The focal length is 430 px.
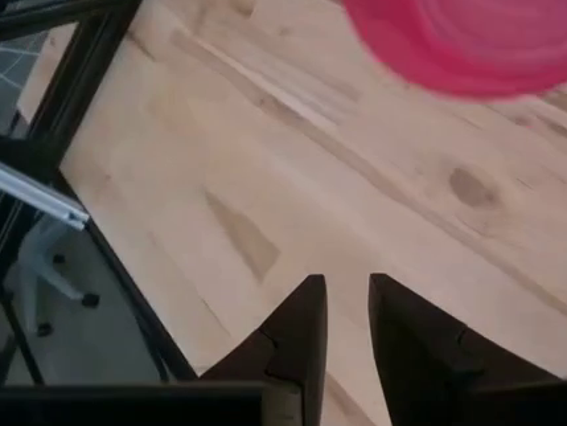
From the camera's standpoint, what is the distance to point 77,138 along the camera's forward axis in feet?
1.814

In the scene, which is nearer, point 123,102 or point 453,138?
point 453,138

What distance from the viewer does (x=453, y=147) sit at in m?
0.269

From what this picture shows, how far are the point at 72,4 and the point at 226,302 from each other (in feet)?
1.200

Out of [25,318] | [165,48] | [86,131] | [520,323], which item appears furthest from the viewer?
[25,318]

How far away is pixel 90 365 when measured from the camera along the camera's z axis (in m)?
1.938

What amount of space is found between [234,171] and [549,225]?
247mm

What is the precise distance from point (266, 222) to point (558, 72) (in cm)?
25.0

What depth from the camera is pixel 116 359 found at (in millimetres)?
1828

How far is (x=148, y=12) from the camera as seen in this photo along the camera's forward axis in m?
0.501

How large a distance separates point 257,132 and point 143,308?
0.674 ft

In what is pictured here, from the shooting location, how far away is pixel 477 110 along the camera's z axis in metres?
0.264

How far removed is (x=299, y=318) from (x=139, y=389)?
4.6 cm

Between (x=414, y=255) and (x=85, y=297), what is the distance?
1.983 m

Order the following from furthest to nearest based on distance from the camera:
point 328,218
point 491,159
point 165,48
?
point 165,48 > point 328,218 > point 491,159

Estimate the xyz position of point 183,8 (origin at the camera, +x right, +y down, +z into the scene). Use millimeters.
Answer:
(-105, -215, 463)

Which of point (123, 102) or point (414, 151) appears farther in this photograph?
point (123, 102)

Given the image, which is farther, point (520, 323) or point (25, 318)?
point (25, 318)

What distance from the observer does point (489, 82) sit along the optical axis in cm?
14.1

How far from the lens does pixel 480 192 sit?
256 millimetres

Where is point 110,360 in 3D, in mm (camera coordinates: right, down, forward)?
(-727, 622, 1857)

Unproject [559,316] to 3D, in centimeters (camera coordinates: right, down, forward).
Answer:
(14.9, 5.6, 22.1)

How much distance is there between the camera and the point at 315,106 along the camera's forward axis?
0.340 m
